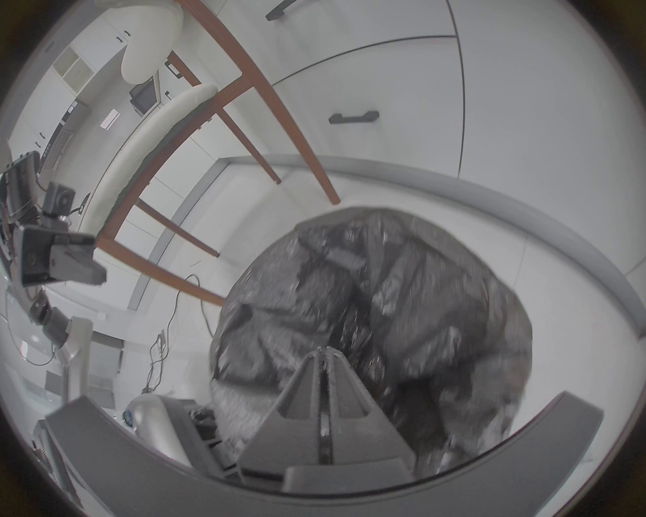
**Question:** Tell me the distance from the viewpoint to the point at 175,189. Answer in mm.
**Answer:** 1022 mm

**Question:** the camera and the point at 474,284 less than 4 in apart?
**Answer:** Yes

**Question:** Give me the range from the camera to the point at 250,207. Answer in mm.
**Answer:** 705 mm

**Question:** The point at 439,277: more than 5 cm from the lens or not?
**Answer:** Yes

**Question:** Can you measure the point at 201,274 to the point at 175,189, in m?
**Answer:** 0.889 m

